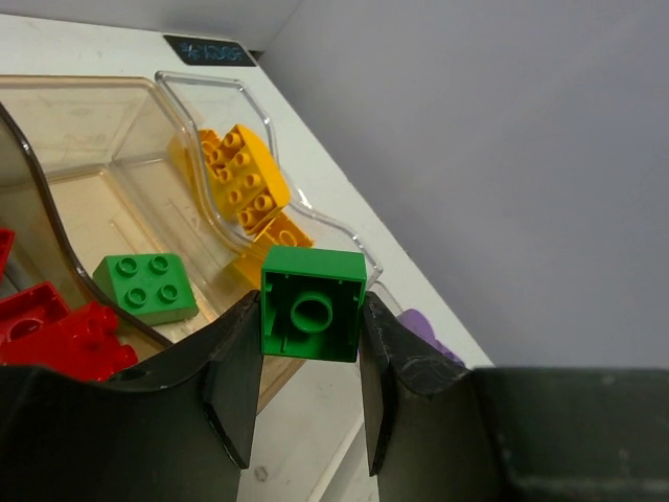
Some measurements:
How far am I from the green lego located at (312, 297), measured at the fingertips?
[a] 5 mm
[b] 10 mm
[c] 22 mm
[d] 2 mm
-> [c]
